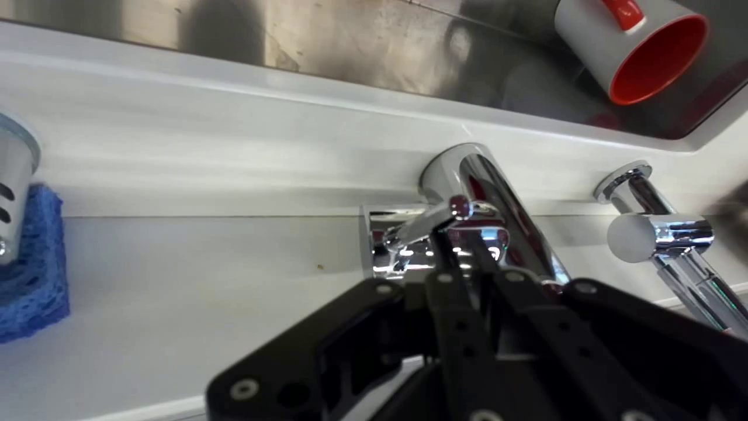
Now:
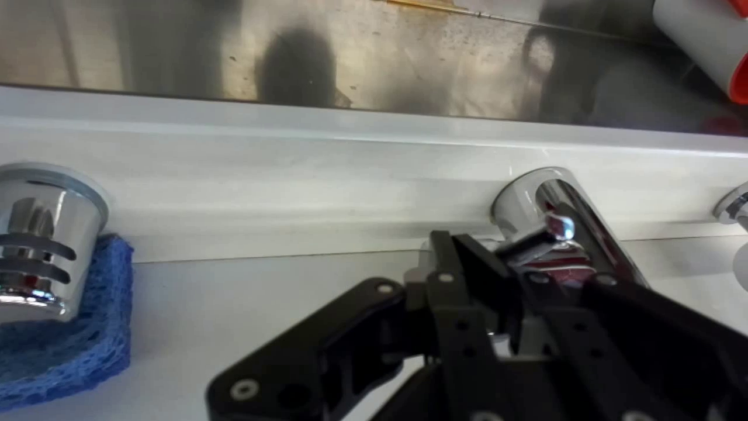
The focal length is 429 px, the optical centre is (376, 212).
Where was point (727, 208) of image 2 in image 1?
[603, 190]
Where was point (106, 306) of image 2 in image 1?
[41, 254]
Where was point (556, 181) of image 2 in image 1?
[477, 156]
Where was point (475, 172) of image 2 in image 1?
[409, 143]
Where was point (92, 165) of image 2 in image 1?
[28, 104]
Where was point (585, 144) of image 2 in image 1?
[500, 124]
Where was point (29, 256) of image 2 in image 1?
out of view
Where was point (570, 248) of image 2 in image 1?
[490, 212]
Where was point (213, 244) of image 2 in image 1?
[150, 199]
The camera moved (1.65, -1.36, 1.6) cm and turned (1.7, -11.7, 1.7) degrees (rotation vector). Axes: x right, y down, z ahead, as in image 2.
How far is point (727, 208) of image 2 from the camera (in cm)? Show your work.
In image 1: (603, 190)
Lens distortion: small
With the camera's turn undone = (603, 190) rotated by (-1.7, 11.7, -1.7) degrees = (730, 191)
Disparity in y = 191 - 208 = -17 px
Pixels from centre = 191 - 212 = -21 px
Depth = (focal length * move down - pixels from centre * move ahead) / disparity = (429 * (-1.36) - (-21) * 1.6) / (-17) = (-583.44 - (-33.6)) / (-17) = -549.84 / (-17) = 32.3 cm
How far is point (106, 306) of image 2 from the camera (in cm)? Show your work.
In image 1: (41, 254)
Lens distortion: small
With the camera's turn undone = (41, 254) rotated by (-1.7, 11.7, -1.7) degrees = (165, 269)
Disparity in x = 165 - 106 = 59 px
Pixels from centre = 165 - 376 = -211 px
Depth = (focal length * move right - pixels from centre * move ahead) / disparity = (429 * 1.65 - (-211) * 1.6) / 59 = (707.85 - (-337.6)) / 59 = 1045.45 / 59 = 17.7 cm
